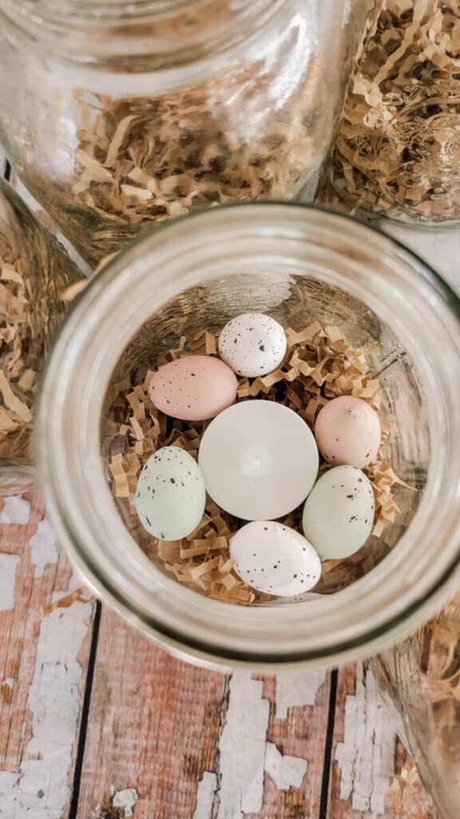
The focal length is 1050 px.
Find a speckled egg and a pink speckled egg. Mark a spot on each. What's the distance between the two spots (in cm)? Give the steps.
Speckled egg: pixel (339, 513), depth ≈ 31.7 cm
Pink speckled egg: pixel (193, 387), depth ≈ 33.3 cm
Offset in the image plane ≈ 5.8 cm
Depth offset = 33.3 − 31.7 = 1.6 cm
Distance = √(offset in the image plane² + depth offset²) = √(5.8² + 1.6²) = 6.0 cm
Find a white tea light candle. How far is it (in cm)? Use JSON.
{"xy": [258, 461], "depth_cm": 33.3}
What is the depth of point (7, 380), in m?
0.368
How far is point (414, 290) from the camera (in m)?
0.302
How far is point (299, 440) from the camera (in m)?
0.336
